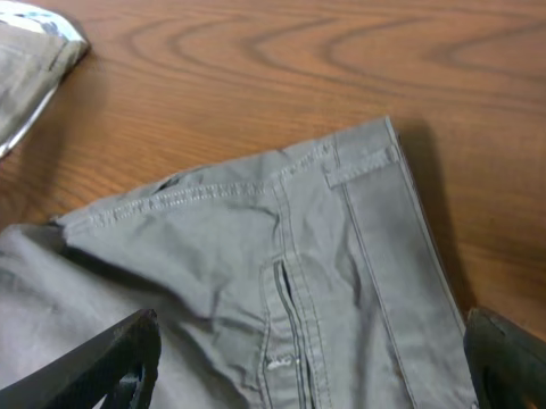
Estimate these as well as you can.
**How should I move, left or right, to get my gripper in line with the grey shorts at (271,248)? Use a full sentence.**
Measured against the claw, the grey shorts at (271,248) lies left.

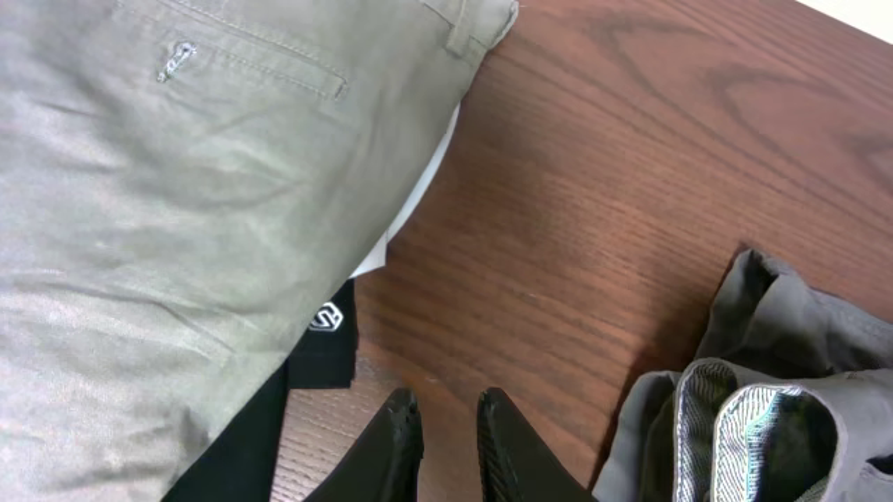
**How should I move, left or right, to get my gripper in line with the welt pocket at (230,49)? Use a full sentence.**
Measured against the claw, the welt pocket at (230,49) lies left.

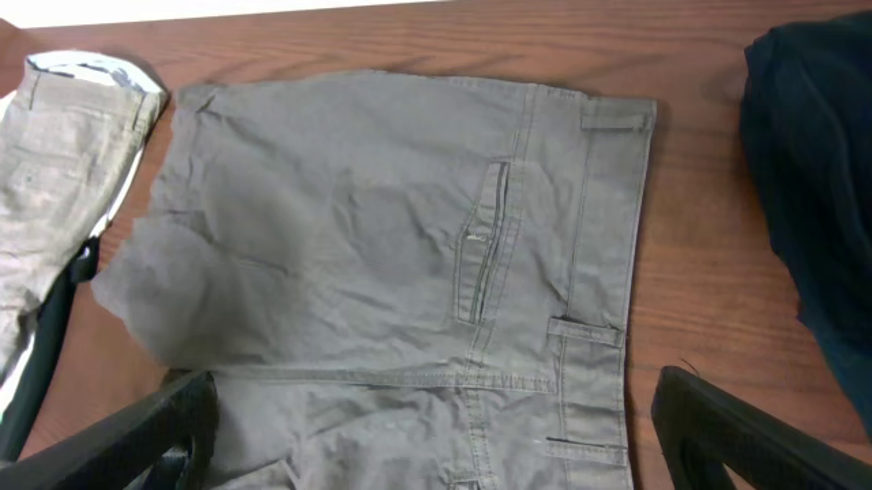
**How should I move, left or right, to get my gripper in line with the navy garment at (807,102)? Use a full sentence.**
Measured against the claw, the navy garment at (807,102) lies right.

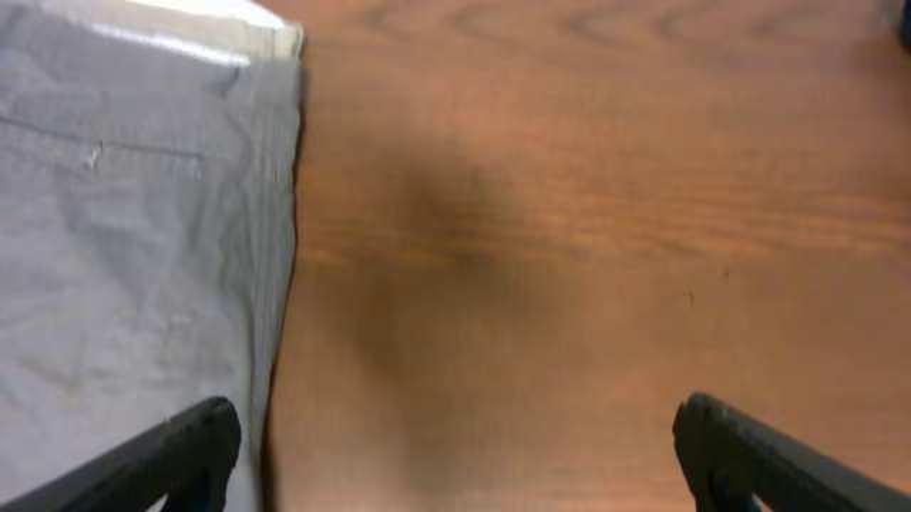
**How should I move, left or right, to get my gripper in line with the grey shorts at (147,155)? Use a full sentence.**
Measured against the claw, the grey shorts at (147,155) lies left.

